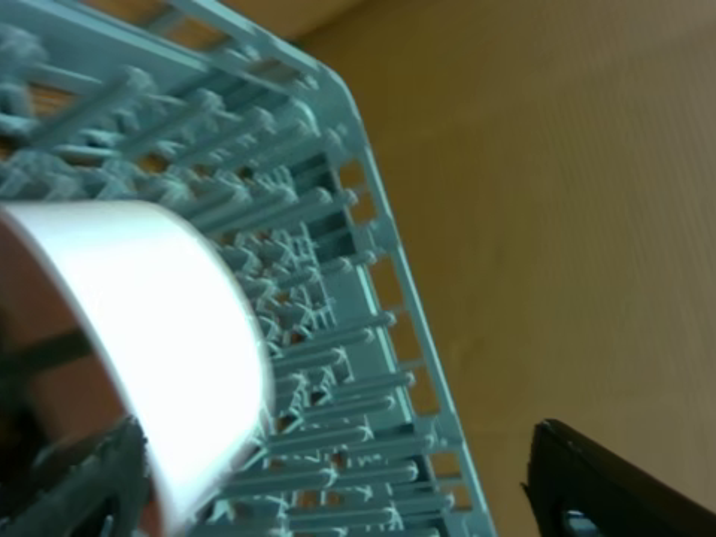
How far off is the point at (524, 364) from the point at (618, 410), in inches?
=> 4.3 in
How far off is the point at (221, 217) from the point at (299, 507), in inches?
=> 8.4 in
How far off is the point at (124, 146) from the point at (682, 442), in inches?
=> 23.8 in
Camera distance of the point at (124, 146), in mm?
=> 283 mm
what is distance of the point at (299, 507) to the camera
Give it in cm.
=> 33.6 cm
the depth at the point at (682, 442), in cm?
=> 53.1 cm
